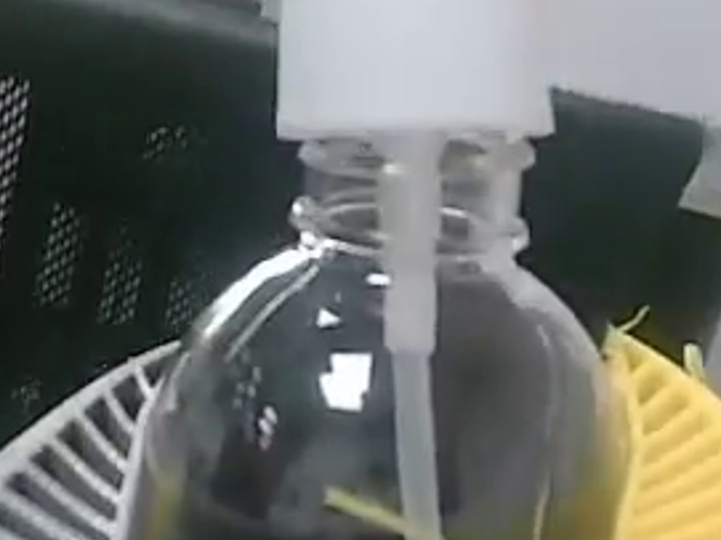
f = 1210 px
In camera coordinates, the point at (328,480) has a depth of 100 mm.
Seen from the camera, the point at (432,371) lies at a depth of 102 mm.
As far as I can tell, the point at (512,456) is 102 mm from the camera.
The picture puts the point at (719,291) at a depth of 1532 mm.
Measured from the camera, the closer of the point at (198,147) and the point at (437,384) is the point at (437,384).
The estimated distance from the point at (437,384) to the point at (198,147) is 270 mm.
